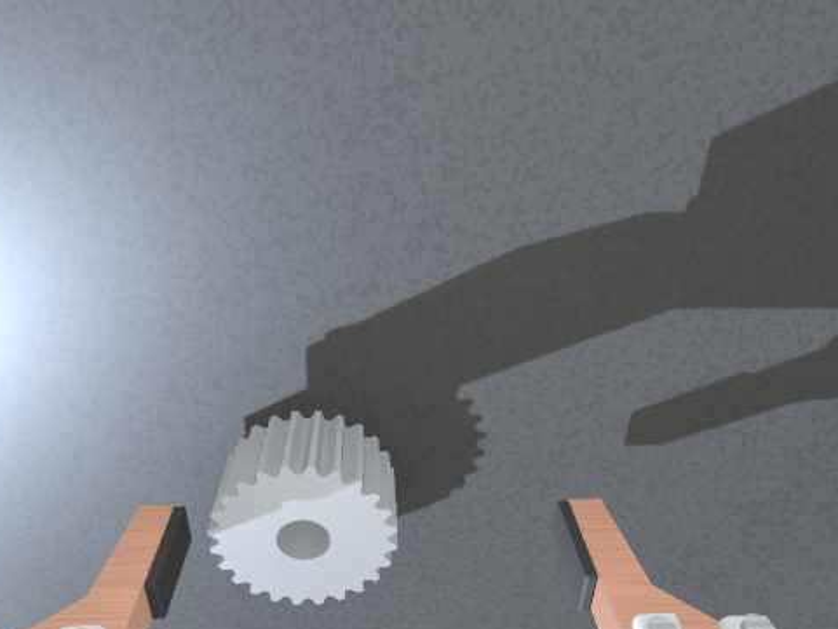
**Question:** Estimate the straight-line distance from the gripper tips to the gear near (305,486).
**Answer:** Looks like 16 mm.

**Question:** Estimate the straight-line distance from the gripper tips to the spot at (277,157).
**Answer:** Looks like 72 mm.

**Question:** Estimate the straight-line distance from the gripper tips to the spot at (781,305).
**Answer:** Looks like 92 mm.

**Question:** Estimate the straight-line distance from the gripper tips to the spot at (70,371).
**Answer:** Looks like 68 mm.

